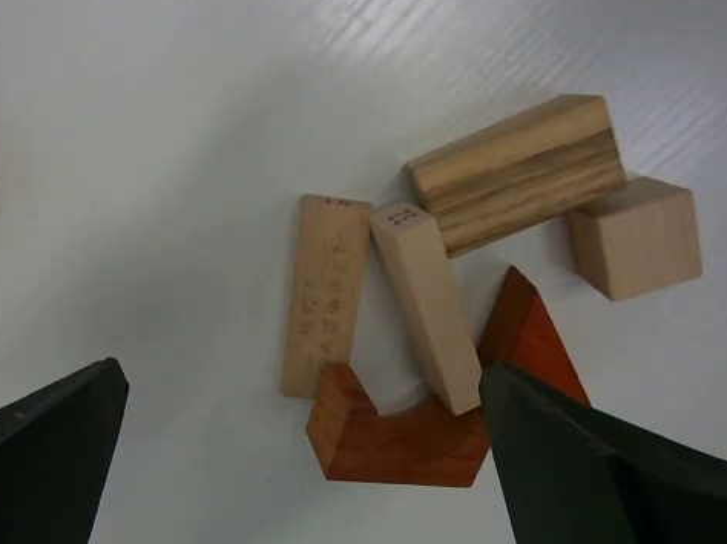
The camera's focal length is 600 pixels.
Question: Which of the small tan cube near (635, 236) or the reddish-brown arch block near (424, 445) would come nearer the other if slid leftward in the camera's view?
(A) the small tan cube
(B) the reddish-brown arch block
Answer: A

Question: If you slide a sheet of paper down over the printed photo from its top edge, which of the reddish-brown arch block near (424, 445) or the small tan cube near (635, 236) gets hidden first?
(A) the small tan cube
(B) the reddish-brown arch block
Answer: A

Question: Which is nearer the right edge of the frame, the small tan cube near (635, 236) or the reddish-brown arch block near (424, 445)?
(A) the reddish-brown arch block
(B) the small tan cube
Answer: B

Question: After turning the picture upside down, would the reddish-brown arch block near (424, 445) end up nearer the top edge than the small tan cube near (635, 236)?
(A) no
(B) yes
Answer: B

